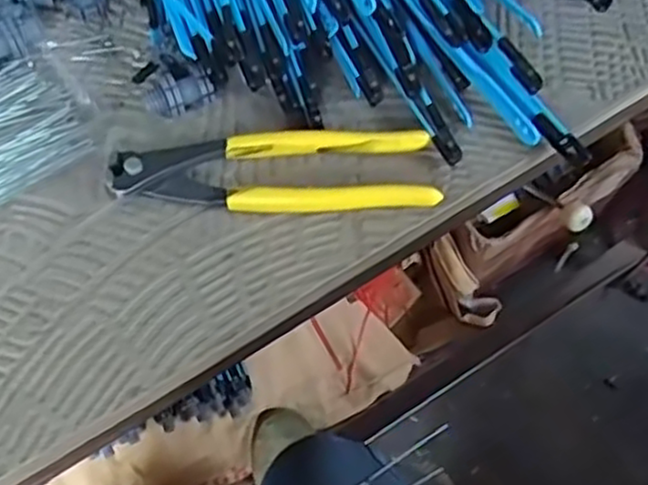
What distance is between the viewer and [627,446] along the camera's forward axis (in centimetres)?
108.5

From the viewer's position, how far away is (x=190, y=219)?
37.1 centimetres

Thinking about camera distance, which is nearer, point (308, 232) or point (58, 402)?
point (58, 402)

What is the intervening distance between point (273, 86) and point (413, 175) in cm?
9.0

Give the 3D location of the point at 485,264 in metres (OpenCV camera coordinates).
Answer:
(0.220, 0.030, 1.028)

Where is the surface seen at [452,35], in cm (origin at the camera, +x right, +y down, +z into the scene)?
(6.6, -10.7, 38.5)

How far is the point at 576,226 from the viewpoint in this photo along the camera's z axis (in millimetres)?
958

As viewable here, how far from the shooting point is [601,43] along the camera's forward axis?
0.440 metres

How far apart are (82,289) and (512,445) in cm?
84.6

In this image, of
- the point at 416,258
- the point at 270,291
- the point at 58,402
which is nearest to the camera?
the point at 58,402

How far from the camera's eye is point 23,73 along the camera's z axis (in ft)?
1.318

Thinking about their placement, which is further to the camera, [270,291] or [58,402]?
[270,291]

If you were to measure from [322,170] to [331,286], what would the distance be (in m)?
0.067

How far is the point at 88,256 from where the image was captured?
35.7 centimetres

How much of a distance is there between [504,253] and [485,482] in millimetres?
317

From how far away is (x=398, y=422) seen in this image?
3.430 feet

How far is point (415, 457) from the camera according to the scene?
1.023 m

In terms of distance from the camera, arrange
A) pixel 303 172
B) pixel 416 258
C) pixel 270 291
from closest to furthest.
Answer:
1. pixel 270 291
2. pixel 303 172
3. pixel 416 258

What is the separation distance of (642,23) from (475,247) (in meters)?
0.549

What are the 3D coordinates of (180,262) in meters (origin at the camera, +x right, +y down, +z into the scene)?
(-0.071, 0.010, 0.357)

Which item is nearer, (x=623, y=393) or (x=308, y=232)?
(x=308, y=232)

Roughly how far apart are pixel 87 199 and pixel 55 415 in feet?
0.374

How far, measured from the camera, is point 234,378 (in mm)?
851
